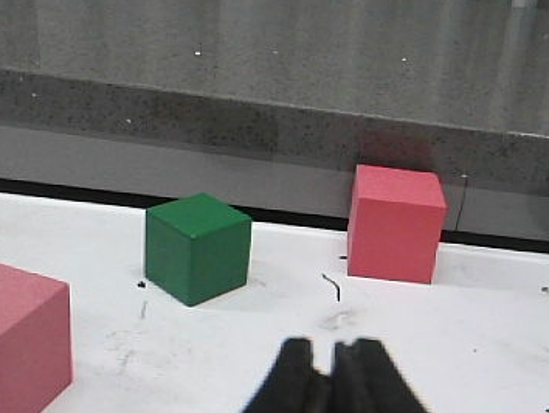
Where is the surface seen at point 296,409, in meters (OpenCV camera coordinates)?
(0.003, 0.025, 0.095)

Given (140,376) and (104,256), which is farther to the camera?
(104,256)

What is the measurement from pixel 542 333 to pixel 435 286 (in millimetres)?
78

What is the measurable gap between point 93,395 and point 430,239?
236mm

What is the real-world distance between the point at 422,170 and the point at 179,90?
0.611 feet

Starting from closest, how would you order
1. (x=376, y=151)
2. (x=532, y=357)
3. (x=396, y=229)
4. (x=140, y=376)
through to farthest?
(x=140, y=376) → (x=532, y=357) → (x=396, y=229) → (x=376, y=151)

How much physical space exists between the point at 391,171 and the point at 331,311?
121 millimetres

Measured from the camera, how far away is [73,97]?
1.839 ft

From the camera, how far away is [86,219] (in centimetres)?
56.5

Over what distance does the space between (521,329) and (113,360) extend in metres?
0.251

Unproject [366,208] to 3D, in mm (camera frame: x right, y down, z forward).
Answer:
(61, 2, 498)

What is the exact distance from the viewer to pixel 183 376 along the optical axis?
0.409 metres

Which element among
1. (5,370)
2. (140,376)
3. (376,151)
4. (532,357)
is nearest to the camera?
(5,370)

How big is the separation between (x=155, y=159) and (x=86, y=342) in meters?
0.187

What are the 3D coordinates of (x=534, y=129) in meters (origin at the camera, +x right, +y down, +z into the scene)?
(0.193, -0.057, 0.552)

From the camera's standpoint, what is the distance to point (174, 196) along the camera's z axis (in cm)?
59.4

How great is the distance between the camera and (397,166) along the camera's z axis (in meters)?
0.559

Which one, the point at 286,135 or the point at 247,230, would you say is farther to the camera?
the point at 286,135

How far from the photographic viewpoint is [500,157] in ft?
1.796

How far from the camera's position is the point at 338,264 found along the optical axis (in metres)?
0.534

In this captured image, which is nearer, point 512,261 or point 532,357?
point 532,357

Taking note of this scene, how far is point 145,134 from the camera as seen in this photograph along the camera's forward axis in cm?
56.9

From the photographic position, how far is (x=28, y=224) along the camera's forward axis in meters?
0.551
